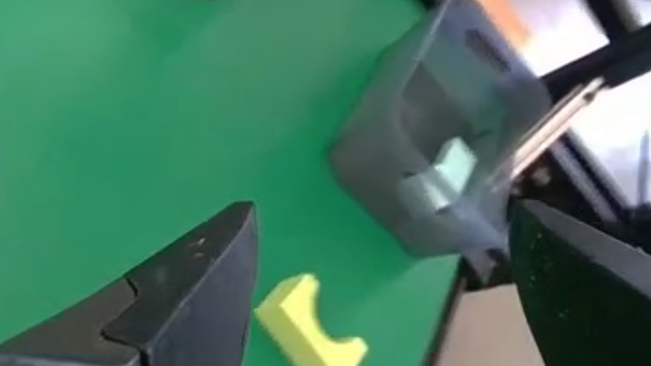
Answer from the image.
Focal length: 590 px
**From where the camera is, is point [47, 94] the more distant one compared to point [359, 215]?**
Nope

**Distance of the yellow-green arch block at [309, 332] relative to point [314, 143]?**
Around 14.7 centimetres

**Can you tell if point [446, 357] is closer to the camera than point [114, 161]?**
Nope

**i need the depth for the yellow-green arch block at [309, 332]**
Around 34.3 centimetres

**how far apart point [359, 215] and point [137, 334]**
Around 38.4 centimetres

